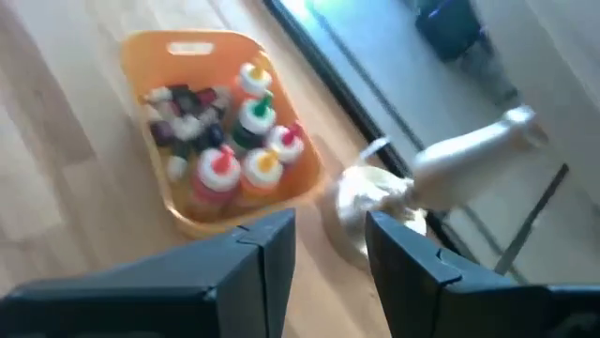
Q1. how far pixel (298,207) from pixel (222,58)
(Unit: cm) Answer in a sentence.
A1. The distance is about 18.8 cm.

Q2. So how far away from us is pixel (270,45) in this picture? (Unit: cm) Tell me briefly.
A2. Approximately 46.4 cm.

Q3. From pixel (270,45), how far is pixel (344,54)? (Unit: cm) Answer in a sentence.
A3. They're about 164.5 cm apart.

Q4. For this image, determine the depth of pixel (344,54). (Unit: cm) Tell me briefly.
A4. Depth: 198.0 cm.

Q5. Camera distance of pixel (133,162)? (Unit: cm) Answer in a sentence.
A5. It's roughly 29.8 cm from the lens.

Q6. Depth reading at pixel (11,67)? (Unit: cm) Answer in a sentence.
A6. That's 28.9 cm.

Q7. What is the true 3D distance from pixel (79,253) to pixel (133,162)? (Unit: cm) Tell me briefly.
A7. Close to 9.3 cm.

